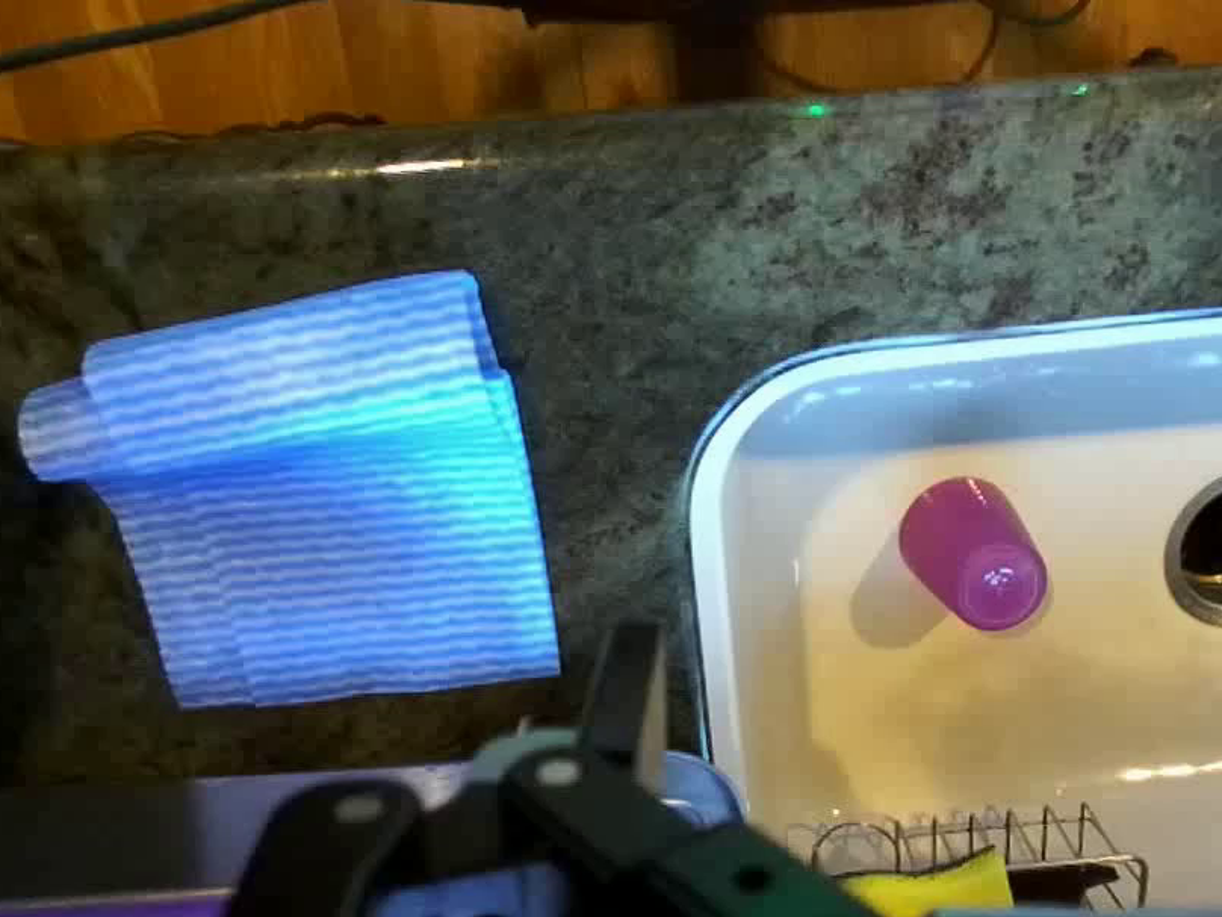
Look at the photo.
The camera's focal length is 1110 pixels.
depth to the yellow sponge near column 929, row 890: 598 mm
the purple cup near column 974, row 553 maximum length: 102 mm
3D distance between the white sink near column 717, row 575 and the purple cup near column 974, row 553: 202 mm
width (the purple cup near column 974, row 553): 67 mm
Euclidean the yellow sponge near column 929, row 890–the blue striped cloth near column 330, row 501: 370 mm
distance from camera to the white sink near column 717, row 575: 464 mm
